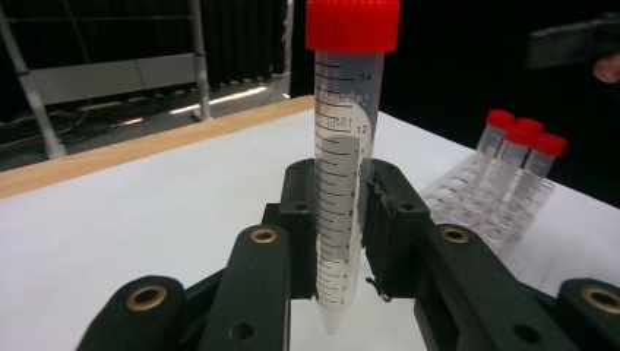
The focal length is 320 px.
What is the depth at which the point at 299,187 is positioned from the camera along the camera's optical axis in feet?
0.284

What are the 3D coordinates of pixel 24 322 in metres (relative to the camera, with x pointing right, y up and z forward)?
(-0.201, -0.103, 0.222)

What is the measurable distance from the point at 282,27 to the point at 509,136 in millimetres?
2518

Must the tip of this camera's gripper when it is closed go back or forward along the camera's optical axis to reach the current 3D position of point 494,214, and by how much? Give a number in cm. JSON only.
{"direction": "forward", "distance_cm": 14.3}

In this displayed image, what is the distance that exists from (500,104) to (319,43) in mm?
1008

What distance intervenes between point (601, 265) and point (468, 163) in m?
0.167

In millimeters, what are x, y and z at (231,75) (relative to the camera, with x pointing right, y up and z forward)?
(-588, 756, 2374)

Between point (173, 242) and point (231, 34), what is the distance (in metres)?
2.240

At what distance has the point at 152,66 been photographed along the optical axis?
1.619m

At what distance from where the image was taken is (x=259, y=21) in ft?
7.620

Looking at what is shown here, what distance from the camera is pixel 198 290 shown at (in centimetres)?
6.7

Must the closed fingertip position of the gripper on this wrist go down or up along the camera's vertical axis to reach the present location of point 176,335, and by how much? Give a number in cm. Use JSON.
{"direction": "down", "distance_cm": 2.0}

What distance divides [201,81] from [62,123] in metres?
0.771

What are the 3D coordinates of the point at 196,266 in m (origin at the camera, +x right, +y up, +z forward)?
(-0.098, -0.078, 0.274)

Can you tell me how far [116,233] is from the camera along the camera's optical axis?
0.298 metres

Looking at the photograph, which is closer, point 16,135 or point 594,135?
point 594,135

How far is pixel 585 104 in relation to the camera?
0.758 m

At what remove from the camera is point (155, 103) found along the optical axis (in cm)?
204.3

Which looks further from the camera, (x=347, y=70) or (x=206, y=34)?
(x=206, y=34)

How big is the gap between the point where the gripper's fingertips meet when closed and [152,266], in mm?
224

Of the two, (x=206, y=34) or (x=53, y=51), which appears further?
(x=206, y=34)

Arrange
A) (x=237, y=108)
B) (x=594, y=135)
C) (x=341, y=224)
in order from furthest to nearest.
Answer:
(x=237, y=108) > (x=594, y=135) > (x=341, y=224)

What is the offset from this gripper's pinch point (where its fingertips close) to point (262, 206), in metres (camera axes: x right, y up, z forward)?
(-0.062, -0.026, 0.235)

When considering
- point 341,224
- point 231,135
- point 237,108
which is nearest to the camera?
point 341,224

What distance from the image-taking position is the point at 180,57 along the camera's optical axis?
5.427 feet

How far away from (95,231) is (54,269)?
1.80 inches

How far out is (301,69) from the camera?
59.88 inches
